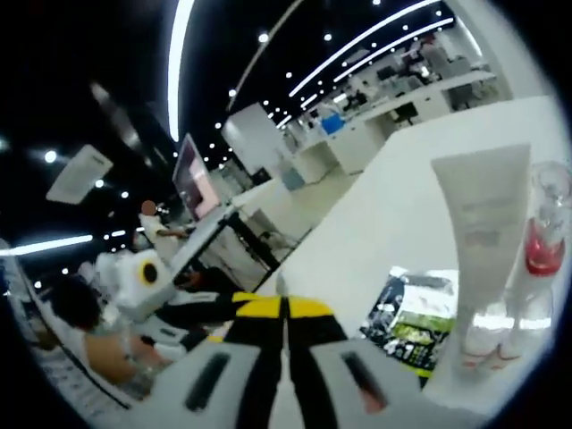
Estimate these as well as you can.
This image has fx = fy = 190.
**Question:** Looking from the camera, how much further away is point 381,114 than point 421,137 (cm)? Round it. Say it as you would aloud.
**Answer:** one hundred sixty-seven centimetres

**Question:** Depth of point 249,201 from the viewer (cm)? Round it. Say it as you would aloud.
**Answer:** one hundred ninety centimetres

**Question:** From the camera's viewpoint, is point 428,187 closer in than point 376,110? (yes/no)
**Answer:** yes

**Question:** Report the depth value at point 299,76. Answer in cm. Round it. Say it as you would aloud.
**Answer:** four hundred eleven centimetres

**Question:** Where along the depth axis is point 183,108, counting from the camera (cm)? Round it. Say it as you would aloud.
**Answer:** two hundred eighty-six centimetres

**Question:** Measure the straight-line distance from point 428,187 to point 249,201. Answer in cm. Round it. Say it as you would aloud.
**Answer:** one hundred seventy-two centimetres

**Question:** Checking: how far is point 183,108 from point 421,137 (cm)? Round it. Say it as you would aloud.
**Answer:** three hundred eighty-seven centimetres

